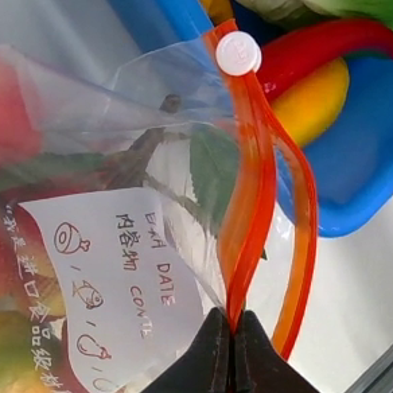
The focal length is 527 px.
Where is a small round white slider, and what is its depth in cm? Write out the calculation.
Pixel: (238, 51)
Opposite edges: (217, 60), (258, 46)
Apparent size = sqrt((258 - 217)^2 + (60 - 46)^2) = 43 px
True size ≈ 1.5 cm
Distance = focal length * true size / apparent size = 527 * 1.5 / 43 = 18.4 cm
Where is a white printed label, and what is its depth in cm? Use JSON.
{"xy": [115, 277], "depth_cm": 16.4}
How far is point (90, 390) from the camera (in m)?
0.17
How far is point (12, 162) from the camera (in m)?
0.21
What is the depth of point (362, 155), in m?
0.34
